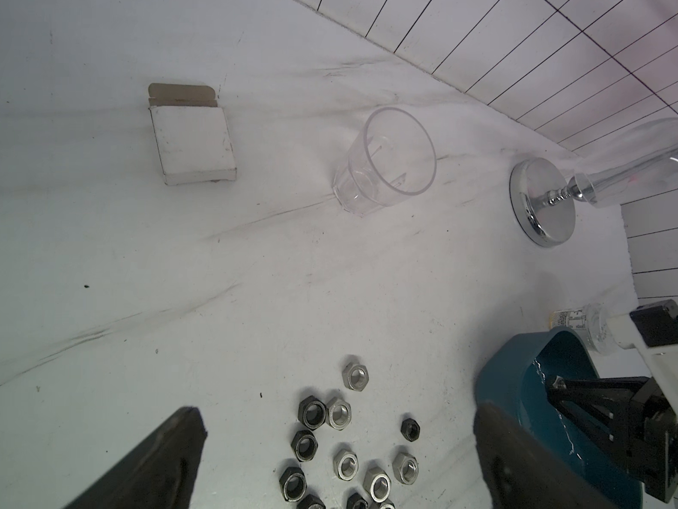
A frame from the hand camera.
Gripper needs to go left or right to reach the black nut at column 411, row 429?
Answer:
right
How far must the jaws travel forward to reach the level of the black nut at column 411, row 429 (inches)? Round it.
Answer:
6 inches
